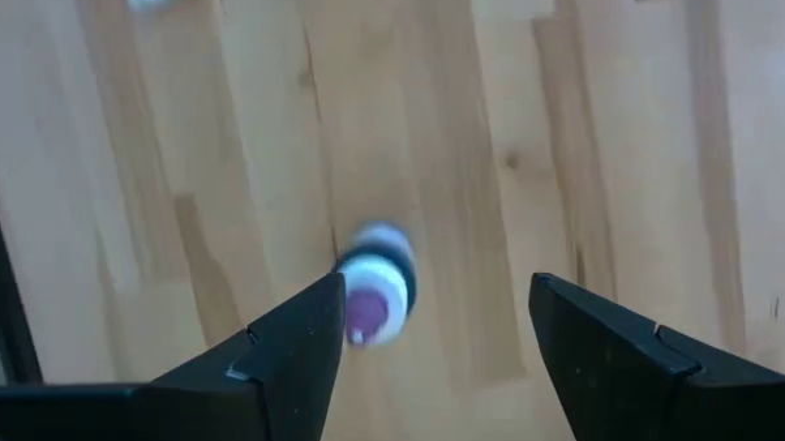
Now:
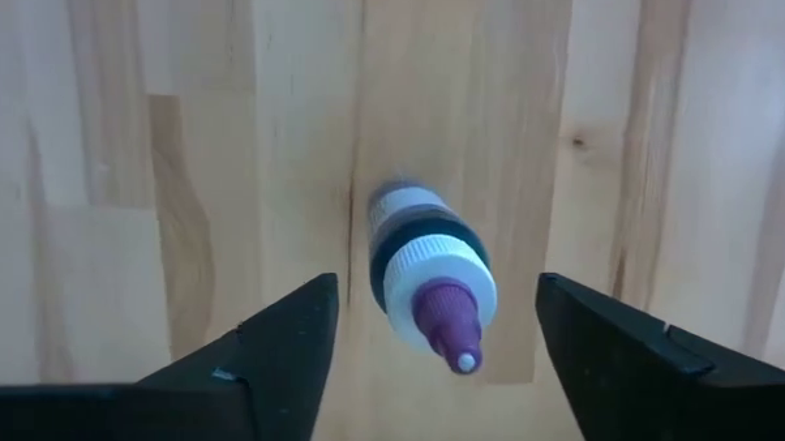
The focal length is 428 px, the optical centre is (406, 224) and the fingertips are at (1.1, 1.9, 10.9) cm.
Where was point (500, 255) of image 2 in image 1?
[468, 269]
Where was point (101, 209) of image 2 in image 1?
[150, 285]
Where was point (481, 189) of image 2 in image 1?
[439, 217]
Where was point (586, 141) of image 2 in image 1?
[519, 161]
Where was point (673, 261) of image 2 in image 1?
[628, 251]
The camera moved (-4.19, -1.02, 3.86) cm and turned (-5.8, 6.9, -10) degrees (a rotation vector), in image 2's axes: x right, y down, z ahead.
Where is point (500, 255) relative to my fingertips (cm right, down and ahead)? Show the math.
Match in image 1: (468, 269)
Lens distortion: small
Corrected for the turn = (468, 269) rotated by (5.8, -6.9, 10) degrees = (411, 231)
Shift in x = 411 − 500 = -89 px
Pixels from centre = 411 − 406 = 5 px
Depth = (focal length × move right − pixels from centre × move ahead) ÷ shift = (428 × (-4.19) − 5 × 3.86) ÷ (-89) = (-1793.32 − 19.3) ÷ (-89) = -1812.62 ÷ (-89) = 20.4 cm
Right of the camera = (x − centre x) × depth ÷ focal length = (500 − 406) × 20.4 ÷ 428 = 4.5 cm
Down from the camera = (y − centre y) × depth ÷ focal length = (255 − 224) × 20.4 ÷ 428 = 1.5 cm
Offset = (right, down, depth) − fingertips = (4.5, 1.5, 20.4) − (1.1, 1.9, 10.9) = (3.4, -0.4, 9.5) cm
Between the fingers? no
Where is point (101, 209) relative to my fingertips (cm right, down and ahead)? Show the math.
Match in image 1: (150, 285)
Lens distortion: small
Corrected for the turn = (150, 285) rotated by (5.8, -6.9, 10) degrees = (72, 191)
Shift in x = 72 − 101 = -29 px
Pixels from centre = 72 − 406 = -334 px
Depth = (focal length × move right − pixels from centre × move ahead) ÷ shift = (428 × (-4.19) − (-334) × 3.86) ÷ (-29) = (-1793.32 − (-1289.24)) ÷ (-29) = -504.08 ÷ (-29) = 17.4 cm
Right of the camera ≈ -12.6 cm
Down from the camera ≈ -0.6 cm
Offset = (right, down, depth) − fingertips = (-12.6, -0.6, 17.4) − (1.1, 1.9, 10.9) = (-13.7, -2.5, 6.5) cm
Between the fingers? no
